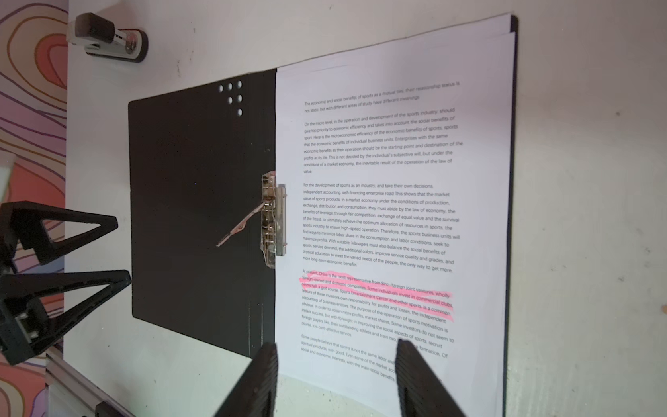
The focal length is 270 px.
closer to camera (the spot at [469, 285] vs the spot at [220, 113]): the spot at [469, 285]
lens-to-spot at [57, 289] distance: 22.1 centimeters
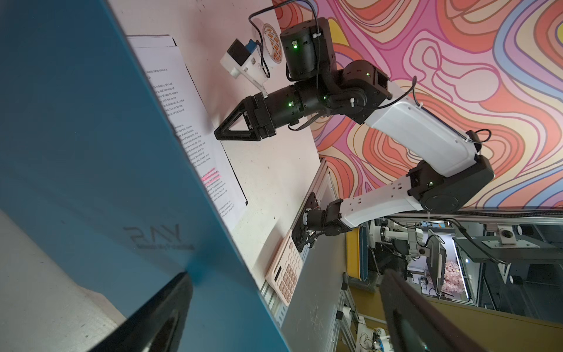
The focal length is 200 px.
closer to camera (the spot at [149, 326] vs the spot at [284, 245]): the spot at [149, 326]
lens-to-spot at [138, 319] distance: 6.5 centimeters
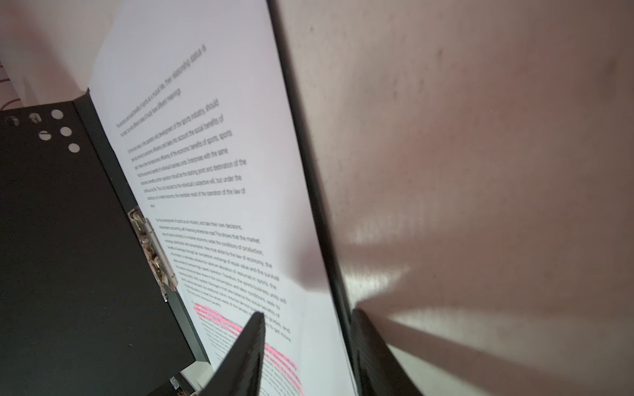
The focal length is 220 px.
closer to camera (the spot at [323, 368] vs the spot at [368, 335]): the spot at [368, 335]
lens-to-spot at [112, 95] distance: 16.5 centimeters
